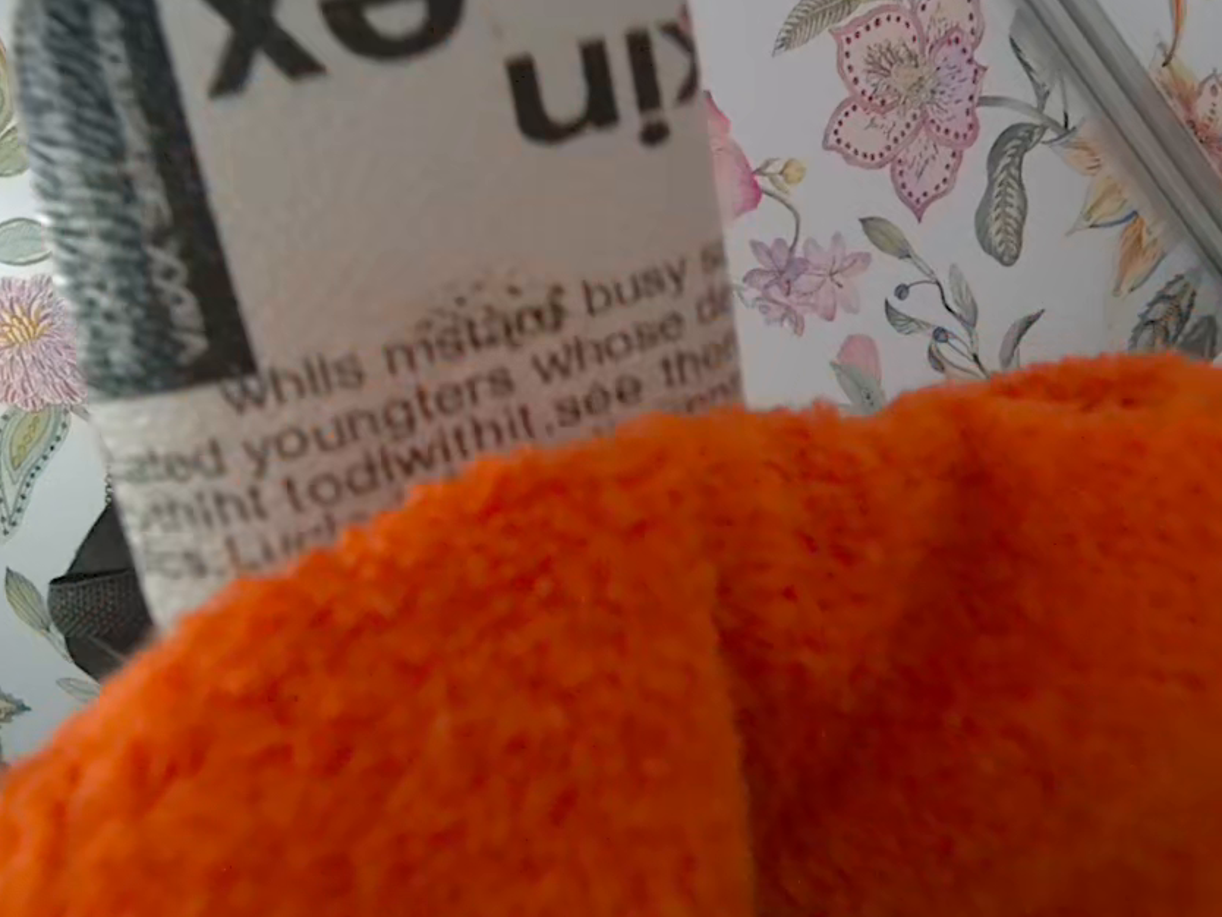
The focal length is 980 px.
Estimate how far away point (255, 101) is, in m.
0.076
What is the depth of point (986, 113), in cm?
78.6
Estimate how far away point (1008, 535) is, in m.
0.080
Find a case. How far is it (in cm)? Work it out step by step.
Pixel: (410, 128)
Edges: (53, 245), (697, 46)
Apparent size = √((697 − 53)² + (245 − 46)²) = 674 px
True size ≈ 5.6 cm
Distance from the camera = focal length × true size / apparent size = 980 × 5.6 / 674 = 8.1 cm
